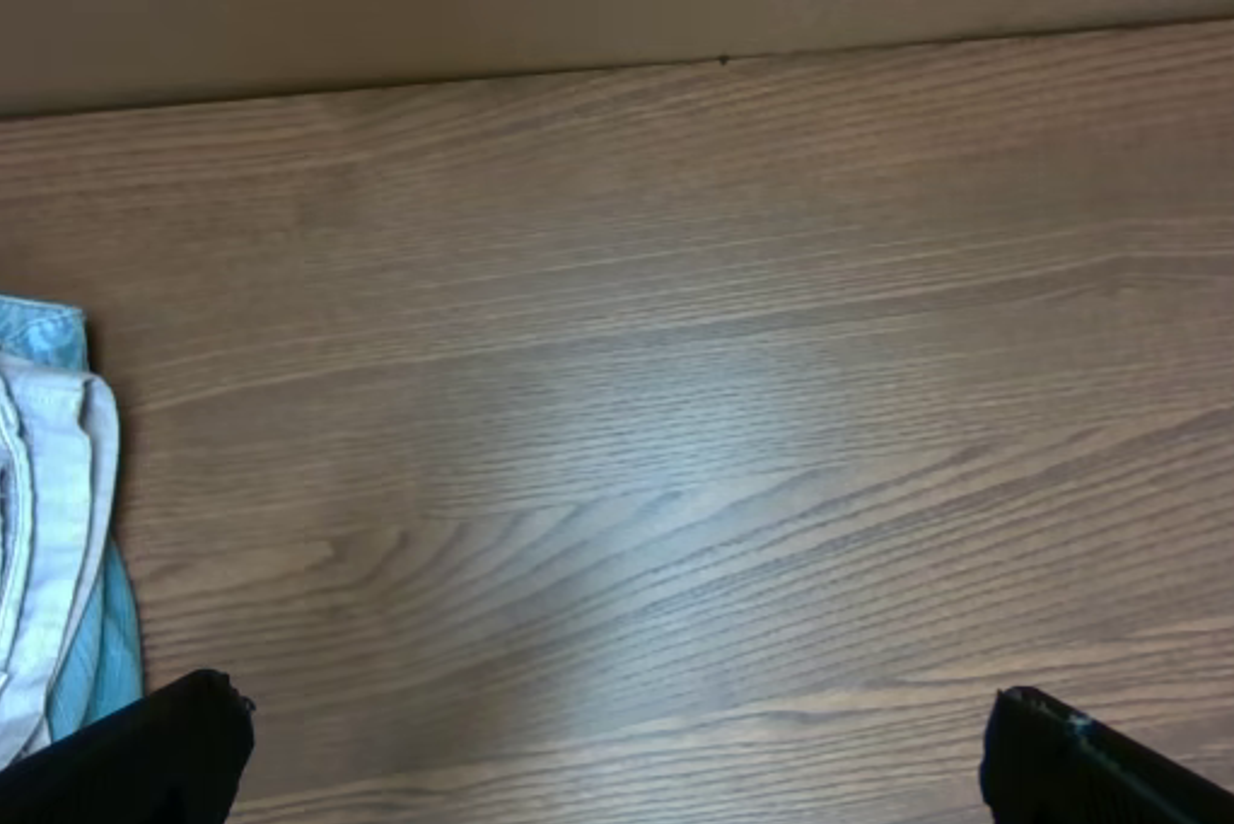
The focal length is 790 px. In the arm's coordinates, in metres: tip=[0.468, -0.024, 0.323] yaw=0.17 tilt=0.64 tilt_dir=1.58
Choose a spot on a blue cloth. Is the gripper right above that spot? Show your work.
Blue cloth: pixel (30, 327)
Where the gripper would land: (539, 607)
Error right in the picture ≈ -0.247 m
Error up in the picture ≈ 0.130 m
Picture right, in the arm's axes = (cos(yaw), sin(yaw)) = (cos(0.17), sin(0.17)) = (0.986, 0.169)
Picture up, in the arm's axes = (-sin(yaw), cos(yaw)) = (-0.169, 0.986)
Move = error right × picture right + error up × picture up = -0.247 × (0.986, 0.169) + 0.130 × (-0.169, 0.986) = (-0.266, 0.086) m
New position = tip + move = (0.468, -0.024) + (-0.266, 0.086) = (0.202, 0.062) m
Length of the move = √((-0.266)² + 0.086²) = 0.280 m
Lined up (within 0.02 m)? 0.280 ≥ 0.02, so no
